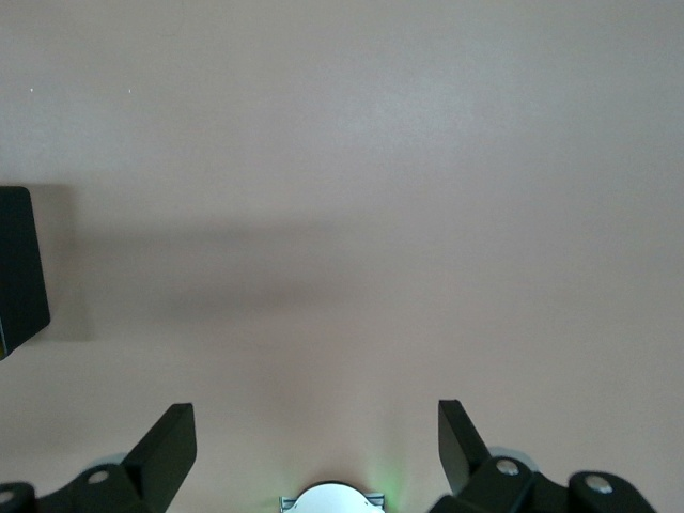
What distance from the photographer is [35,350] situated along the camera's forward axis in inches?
26.76

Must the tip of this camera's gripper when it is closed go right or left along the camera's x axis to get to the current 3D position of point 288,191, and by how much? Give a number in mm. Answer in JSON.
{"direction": "left", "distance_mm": 73}

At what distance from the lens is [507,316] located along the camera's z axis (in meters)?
0.66

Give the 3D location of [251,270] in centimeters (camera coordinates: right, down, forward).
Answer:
(-14.4, 2.0, 64.3)

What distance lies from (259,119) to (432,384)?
497 millimetres

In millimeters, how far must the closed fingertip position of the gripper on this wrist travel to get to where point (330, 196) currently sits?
475

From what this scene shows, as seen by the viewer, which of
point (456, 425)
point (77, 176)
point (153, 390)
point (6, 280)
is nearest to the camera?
point (456, 425)

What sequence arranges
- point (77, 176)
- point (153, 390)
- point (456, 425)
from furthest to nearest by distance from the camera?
point (153, 390) > point (77, 176) > point (456, 425)

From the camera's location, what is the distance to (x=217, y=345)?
2.212 feet

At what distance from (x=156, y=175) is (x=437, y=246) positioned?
433 mm

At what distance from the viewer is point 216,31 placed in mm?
561

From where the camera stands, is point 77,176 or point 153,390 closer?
point 77,176

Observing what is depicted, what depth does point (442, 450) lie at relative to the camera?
5.62 inches

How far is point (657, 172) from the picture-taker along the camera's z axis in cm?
59.9

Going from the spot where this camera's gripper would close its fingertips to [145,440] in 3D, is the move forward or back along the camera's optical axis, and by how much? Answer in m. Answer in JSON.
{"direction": "back", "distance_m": 0.043}

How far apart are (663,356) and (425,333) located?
15.40 inches

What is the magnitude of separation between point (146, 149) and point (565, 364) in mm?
736

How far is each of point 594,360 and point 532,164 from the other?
0.34 meters

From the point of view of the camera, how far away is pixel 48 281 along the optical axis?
0.65m

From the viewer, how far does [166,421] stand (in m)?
0.13

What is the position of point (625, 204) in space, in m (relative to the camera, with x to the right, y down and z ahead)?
(0.419, -0.080, 0.611)

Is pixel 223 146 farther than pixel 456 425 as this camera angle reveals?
Yes

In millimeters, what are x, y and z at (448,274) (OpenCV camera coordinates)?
(160, 25, 640)

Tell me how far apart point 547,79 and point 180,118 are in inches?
20.50

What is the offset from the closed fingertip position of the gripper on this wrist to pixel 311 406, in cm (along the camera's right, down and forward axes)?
(-4.5, 19.2, 53.6)

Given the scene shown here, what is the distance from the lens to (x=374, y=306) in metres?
0.65

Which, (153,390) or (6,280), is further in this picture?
(153,390)
